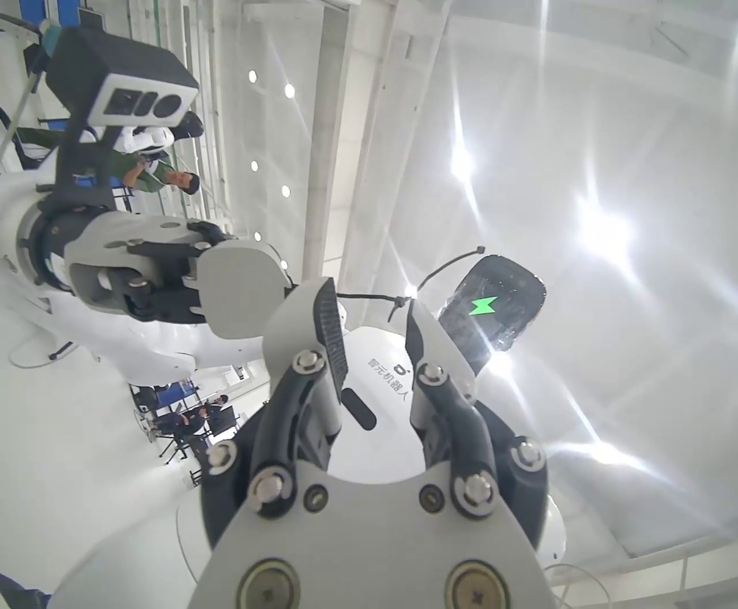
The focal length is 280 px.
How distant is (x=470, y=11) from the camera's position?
322.7 centimetres

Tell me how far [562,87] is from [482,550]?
427.9 cm

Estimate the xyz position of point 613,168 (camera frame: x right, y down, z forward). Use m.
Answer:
(2.451, -1.406, 2.688)

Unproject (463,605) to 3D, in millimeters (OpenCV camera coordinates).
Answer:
(14, 50, 42)

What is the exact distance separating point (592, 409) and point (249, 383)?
5247mm

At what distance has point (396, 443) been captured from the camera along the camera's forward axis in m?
0.346

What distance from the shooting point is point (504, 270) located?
52.3 centimetres

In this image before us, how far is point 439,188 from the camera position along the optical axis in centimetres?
429.6

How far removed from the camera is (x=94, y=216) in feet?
0.492

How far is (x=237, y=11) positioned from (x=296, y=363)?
6.605m

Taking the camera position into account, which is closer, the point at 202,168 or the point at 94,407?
the point at 94,407

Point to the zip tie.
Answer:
[369,296]

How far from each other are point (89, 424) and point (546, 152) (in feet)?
18.673

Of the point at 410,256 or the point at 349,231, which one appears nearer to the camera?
the point at 410,256

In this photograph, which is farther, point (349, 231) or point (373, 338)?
point (349, 231)

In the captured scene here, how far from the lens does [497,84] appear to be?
3.329 metres

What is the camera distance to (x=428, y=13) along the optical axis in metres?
3.476

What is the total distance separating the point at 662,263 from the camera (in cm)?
247.2
